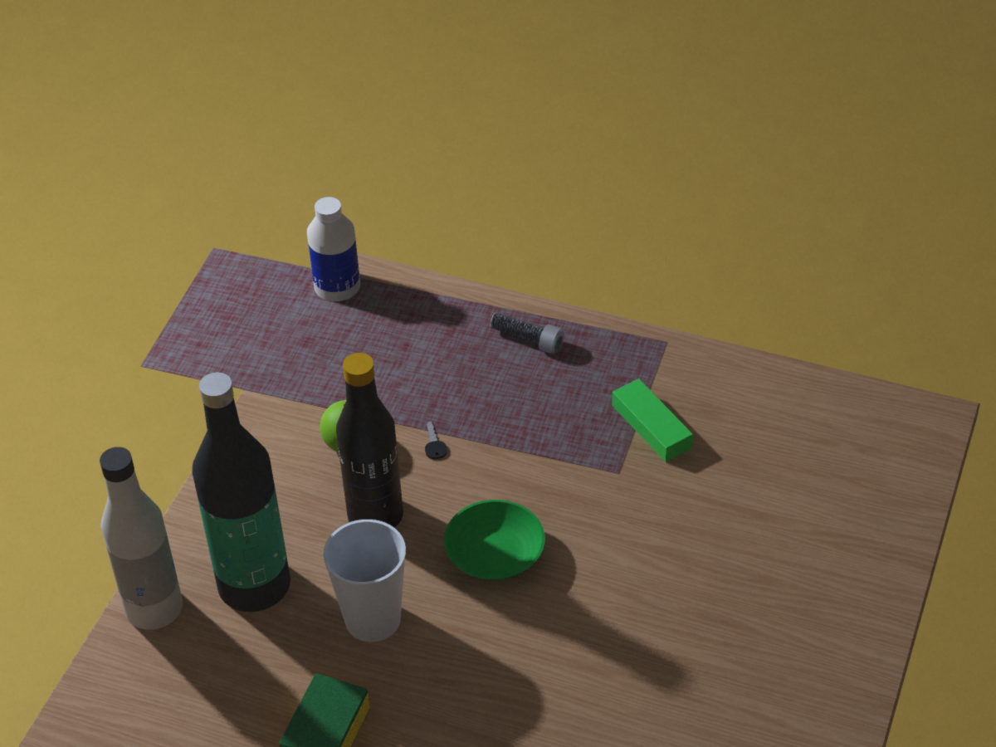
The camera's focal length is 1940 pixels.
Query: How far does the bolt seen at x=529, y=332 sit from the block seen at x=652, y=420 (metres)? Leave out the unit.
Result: 0.19
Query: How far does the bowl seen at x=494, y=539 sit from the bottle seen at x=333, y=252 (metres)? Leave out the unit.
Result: 0.42
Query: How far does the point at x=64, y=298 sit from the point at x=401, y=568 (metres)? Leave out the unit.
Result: 1.96
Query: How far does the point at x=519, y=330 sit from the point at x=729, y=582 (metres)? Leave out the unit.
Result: 0.41
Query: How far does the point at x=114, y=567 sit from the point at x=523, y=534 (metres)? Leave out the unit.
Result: 0.42
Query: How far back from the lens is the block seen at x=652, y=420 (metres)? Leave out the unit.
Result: 2.13
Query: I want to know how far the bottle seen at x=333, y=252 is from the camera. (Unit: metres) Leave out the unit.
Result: 2.25
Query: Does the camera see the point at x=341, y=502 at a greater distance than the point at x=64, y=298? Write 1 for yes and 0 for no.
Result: 0
